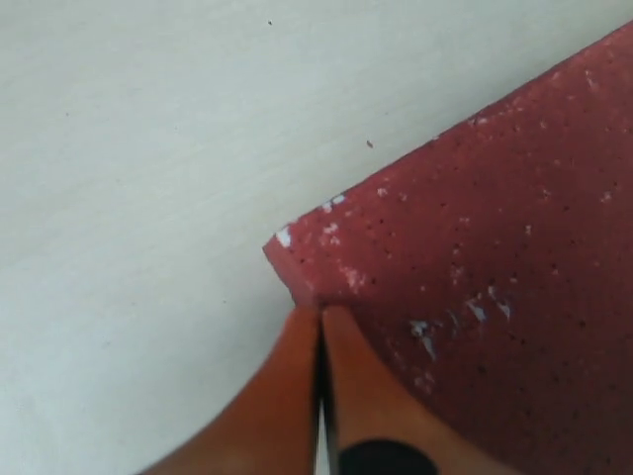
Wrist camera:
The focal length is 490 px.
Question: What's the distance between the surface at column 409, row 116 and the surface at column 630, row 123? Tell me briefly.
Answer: About 0.073 m apart.

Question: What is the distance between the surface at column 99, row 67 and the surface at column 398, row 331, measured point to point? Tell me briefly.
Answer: Around 0.132 m, point to point.

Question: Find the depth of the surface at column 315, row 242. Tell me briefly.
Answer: Roughly 0.118 m from the viewpoint.

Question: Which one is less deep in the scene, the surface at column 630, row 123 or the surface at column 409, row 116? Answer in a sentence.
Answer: Pretty sure it's the surface at column 630, row 123.

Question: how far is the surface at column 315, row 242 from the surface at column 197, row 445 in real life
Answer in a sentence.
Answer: It's about 0.061 m.

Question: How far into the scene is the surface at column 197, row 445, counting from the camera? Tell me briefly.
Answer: Estimated at 0.064 m.

